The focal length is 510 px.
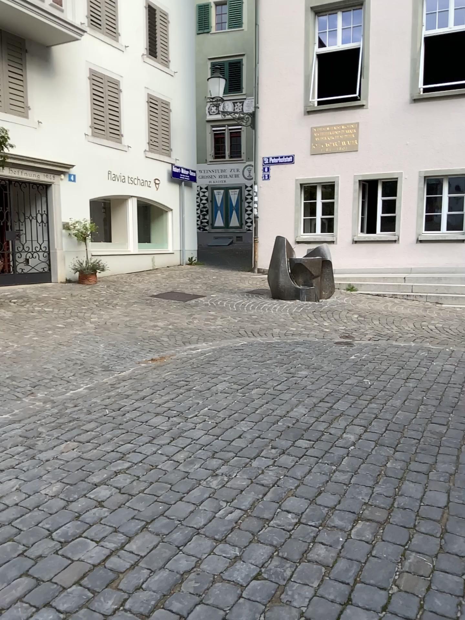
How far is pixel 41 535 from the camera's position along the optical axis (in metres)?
2.38

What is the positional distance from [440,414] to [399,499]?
4.70ft

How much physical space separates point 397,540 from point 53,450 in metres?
2.12

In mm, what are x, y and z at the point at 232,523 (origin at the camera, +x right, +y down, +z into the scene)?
(-5, 1031, 2469)

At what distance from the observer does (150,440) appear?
3445mm

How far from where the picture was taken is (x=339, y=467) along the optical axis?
305 cm

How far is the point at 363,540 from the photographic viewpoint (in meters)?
2.35

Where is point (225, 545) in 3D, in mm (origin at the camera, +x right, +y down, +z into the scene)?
(-37, 1056, 2297)

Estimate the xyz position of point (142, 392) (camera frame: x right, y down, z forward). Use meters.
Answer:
(-0.79, 0.73, 4.47)

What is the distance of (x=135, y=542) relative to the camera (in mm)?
2314

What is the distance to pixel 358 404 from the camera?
417 cm

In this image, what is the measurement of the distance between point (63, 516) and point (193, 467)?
2.62ft

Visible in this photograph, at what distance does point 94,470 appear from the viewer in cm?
303

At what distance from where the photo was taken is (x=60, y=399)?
168 inches

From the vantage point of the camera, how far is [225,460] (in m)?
3.15

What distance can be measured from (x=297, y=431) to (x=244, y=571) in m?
1.56
